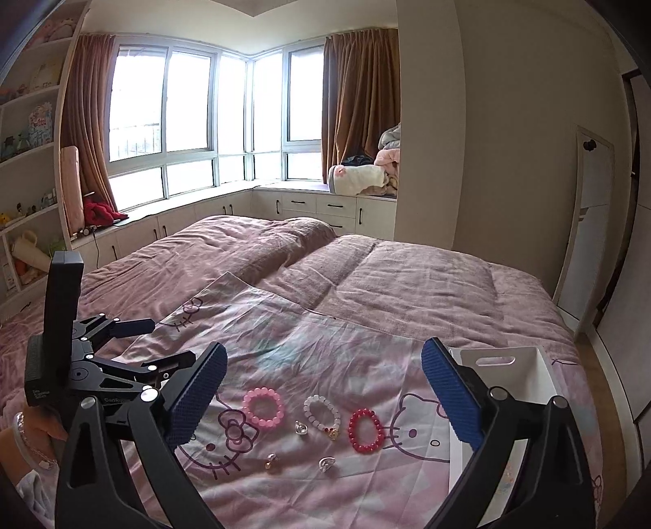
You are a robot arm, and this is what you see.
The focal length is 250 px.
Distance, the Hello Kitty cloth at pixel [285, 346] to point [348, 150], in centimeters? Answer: The estimated distance from point [348, 150] to the Hello Kitty cloth at pixel [285, 346] is 207.2 cm.
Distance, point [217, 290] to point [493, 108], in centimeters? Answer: The estimated distance from point [493, 108] to point [217, 290] is 165.7 cm.
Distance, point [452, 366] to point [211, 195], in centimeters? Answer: The estimated distance from point [211, 195] to point [452, 366] is 222.1 cm.
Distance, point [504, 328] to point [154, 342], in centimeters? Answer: The estimated distance from point [154, 342] to point [504, 328] is 81.4 cm.
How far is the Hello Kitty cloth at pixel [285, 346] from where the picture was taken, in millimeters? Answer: The estimated depth of the Hello Kitty cloth at pixel [285, 346] from the camera is 483 mm.
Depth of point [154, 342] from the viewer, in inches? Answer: In this image, the depth of point [154, 342] is roughly 16.8 in.
